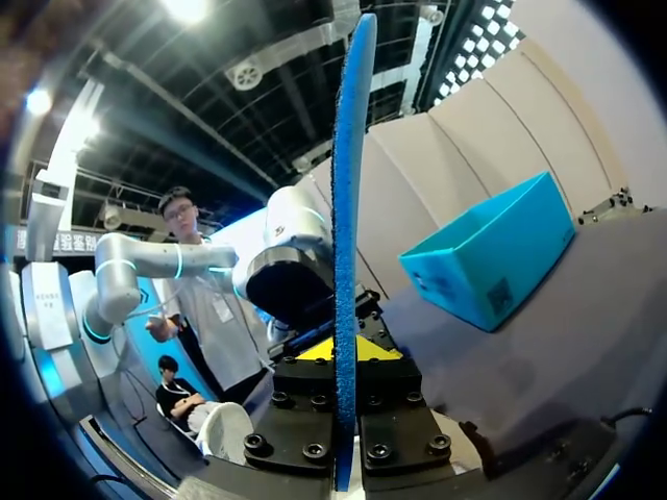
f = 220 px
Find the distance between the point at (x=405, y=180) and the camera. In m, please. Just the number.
1.686
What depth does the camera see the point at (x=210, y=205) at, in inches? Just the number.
222.1
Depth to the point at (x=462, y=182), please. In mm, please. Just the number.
1769
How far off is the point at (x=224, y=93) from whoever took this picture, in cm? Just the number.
299.9
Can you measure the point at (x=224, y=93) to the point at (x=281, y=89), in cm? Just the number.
130.9
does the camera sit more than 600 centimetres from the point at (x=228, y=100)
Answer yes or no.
No.
